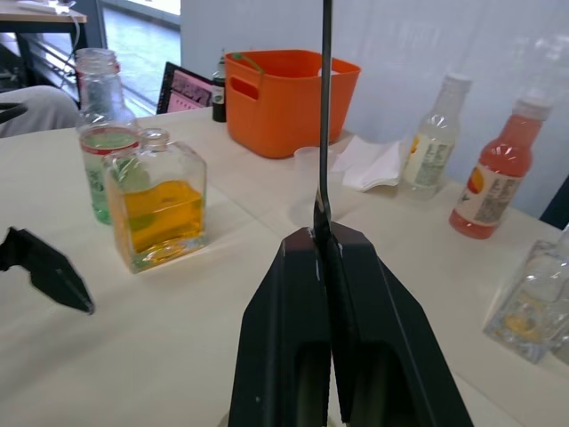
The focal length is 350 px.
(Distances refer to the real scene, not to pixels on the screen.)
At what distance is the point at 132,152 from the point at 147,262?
11.9 centimetres

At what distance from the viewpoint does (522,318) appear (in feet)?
1.088

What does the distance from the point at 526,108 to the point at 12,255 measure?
1.695 feet

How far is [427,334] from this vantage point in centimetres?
6.2

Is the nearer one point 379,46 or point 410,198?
point 410,198

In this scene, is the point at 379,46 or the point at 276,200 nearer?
the point at 276,200

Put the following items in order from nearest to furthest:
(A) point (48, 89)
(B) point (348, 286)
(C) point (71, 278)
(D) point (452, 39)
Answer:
(B) point (348, 286) < (C) point (71, 278) < (D) point (452, 39) < (A) point (48, 89)

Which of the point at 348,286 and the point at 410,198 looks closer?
the point at 348,286

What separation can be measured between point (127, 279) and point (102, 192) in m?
0.109

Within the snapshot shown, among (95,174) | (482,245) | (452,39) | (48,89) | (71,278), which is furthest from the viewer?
(48,89)

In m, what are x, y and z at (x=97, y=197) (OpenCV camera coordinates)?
(-0.218, -0.016, 0.402)

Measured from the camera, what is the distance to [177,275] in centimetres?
37.6

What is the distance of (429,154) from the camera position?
0.525m

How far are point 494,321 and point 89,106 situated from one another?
473 millimetres

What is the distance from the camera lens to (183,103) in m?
1.039

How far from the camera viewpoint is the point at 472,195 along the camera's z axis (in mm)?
481

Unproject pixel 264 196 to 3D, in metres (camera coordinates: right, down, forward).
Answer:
(-0.031, -0.023, 0.528)

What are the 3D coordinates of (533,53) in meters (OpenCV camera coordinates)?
(0.422, -0.267, 0.583)

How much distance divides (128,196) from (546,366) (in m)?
0.443

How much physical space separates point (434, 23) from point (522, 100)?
0.362m

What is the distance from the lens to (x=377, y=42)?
2.500 ft

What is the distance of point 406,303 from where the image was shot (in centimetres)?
6.6

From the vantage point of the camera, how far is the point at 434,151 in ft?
1.714
